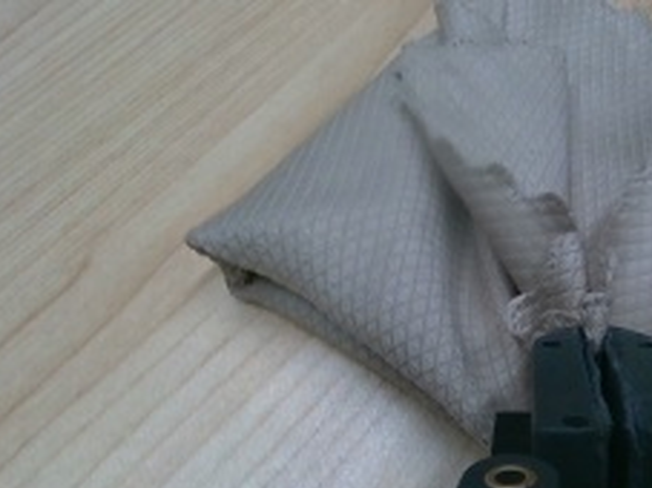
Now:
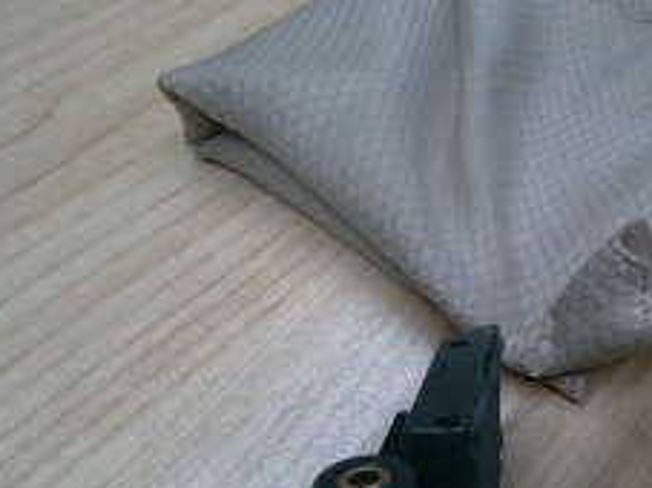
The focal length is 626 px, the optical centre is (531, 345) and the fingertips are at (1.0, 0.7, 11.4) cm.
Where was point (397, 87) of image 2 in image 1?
[421, 216]
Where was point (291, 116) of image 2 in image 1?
[319, 265]
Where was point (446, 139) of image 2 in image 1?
[473, 267]
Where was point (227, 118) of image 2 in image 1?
[258, 268]
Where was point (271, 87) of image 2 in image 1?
[295, 236]
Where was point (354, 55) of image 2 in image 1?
[373, 184]
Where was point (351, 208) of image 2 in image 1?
[389, 352]
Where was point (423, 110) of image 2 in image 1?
[450, 239]
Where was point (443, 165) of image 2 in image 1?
[472, 294]
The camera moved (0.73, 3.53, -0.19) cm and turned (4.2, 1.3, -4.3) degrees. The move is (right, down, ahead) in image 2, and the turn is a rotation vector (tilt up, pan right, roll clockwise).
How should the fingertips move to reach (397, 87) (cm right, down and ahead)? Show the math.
Same point in image 1: (421, 216)
Lens distortion: small
Without the rotation = (421, 216) rotated by (-4.2, -1.3, 4.3) degrees = (416, 254)
Shift in y = 254 − 87 = 167 px
Pixels from centre = 254 − 345 = -91 px
Depth = (focal length × move down − pixels from centre × move ahead) / shift = (626 × 3.53 − (-91) × (-0.19)) / 167 = (2209.78 − 17.29) / 167 = 2192.49 / 167 = 13.1 cm
Right of the camera = (x − centre x) × depth / focal length = (397 − 531) × 13.1 / 626 = -2.8 cm
Down from the camera = (y − centre y) × depth / focal length = (87 − 345) × 13.1 / 626 = -5.4 cm
Offset = (right, down, depth) − fingertips = (-2.8, -5.4, 13.1) − (1.0, 0.7, 11.4) = (-3.8, -6.1, 1.7) cm
Would the fingertips close on that exact spot? no
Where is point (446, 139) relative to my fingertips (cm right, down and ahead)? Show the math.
Same point in image 1: (473, 267)
Lens distortion: small
Without the rotation = (473, 267) rotated by (-4.2, -1.3, 4.3) degrees = (463, 308)
Shift in y = 308 − 139 = 169 px
Pixels from centre = 308 − 345 = -37 px
Depth = (focal length × move down − pixels from centre × move ahead) / shift = (626 × 3.53 − (-37) × (-0.19)) / 169 = (2209.78 − 7.03) / 169 = 2202.75 / 169 = 13.0 cm
Right of the camera = (x − centre x) × depth / focal length = (446 − 531) × 13.0 / 626 = -1.8 cm
Down from the camera = (y − centre y) × depth / focal length = (139 − 345) × 13.0 / 626 = -4.3 cm
Offset = (right, down, depth) − fingertips = (-1.8, -4.3, 13.0) − (1.0, 0.7, 11.4) = (-2.8, -5.0, 1.6) cm
Would the fingertips close on that exact spot? no
